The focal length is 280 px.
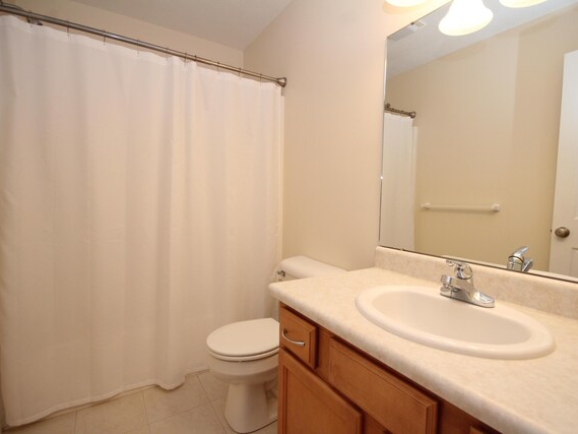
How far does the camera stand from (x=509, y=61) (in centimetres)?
89

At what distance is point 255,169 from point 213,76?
0.61 meters

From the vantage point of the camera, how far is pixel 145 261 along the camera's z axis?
164cm

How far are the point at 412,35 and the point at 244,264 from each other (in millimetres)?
1574

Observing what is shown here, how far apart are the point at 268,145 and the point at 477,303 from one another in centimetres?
153

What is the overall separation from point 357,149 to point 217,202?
36.7 inches

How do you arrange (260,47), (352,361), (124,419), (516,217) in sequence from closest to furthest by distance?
(352,361), (516,217), (124,419), (260,47)

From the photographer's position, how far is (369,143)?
1.33 m

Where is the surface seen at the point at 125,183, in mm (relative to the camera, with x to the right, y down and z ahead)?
(-888, -184, 1575)

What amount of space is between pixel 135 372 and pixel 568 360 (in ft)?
6.37

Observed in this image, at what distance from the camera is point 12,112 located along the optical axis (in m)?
1.33

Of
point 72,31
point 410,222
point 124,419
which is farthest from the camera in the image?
point 72,31

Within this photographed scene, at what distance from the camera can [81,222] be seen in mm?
1506

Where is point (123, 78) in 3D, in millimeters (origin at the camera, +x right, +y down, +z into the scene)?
(-880, -740, 1542)

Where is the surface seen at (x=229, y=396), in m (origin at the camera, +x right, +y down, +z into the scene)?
(-0.30, 0.92, 1.45)

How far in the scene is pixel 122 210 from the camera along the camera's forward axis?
158 cm

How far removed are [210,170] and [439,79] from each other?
1.32 metres

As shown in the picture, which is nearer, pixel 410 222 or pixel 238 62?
pixel 410 222

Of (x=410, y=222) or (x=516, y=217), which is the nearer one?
(x=516, y=217)

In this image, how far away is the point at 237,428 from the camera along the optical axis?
1377 millimetres

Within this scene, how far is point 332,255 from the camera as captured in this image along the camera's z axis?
5.15 feet

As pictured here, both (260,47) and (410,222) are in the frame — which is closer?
(410,222)

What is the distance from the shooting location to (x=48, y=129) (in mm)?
1404
